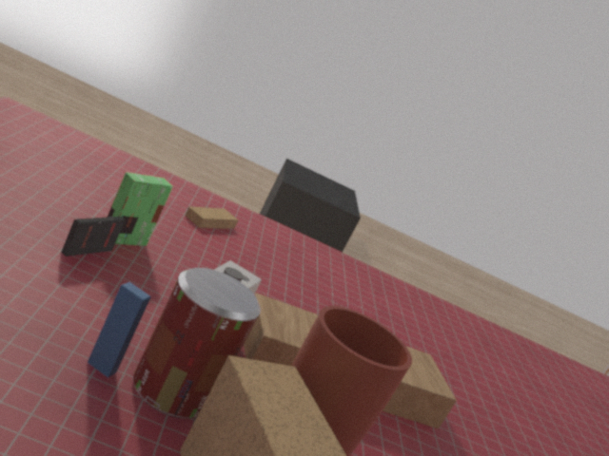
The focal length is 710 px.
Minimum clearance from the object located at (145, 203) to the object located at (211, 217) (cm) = 13.2 cm
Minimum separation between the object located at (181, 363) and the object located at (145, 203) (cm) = 22.5 cm
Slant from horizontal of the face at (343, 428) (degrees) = 87°
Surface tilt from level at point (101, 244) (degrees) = 90°
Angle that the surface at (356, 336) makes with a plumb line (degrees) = 1°
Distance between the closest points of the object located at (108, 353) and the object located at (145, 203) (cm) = 23.2 cm
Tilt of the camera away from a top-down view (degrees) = 73°
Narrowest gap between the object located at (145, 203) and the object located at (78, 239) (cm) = 1.0 cm
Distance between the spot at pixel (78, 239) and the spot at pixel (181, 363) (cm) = 24.7 cm
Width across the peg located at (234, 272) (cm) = 2.0 cm
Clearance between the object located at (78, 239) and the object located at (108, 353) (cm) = 17.3 cm
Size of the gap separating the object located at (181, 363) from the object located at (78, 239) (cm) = 18.1 cm
